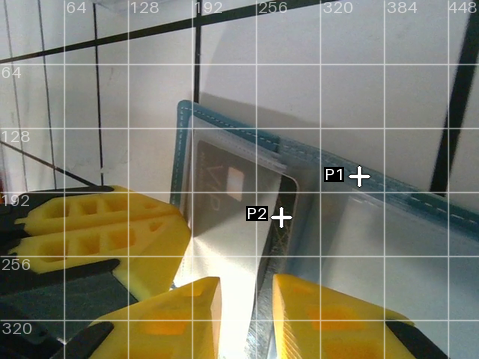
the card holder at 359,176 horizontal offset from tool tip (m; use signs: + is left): -0.035
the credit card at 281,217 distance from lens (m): 0.105
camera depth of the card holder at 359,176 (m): 0.091
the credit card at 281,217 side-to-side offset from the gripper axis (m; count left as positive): -0.013
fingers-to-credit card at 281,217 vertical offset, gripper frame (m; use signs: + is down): -0.015
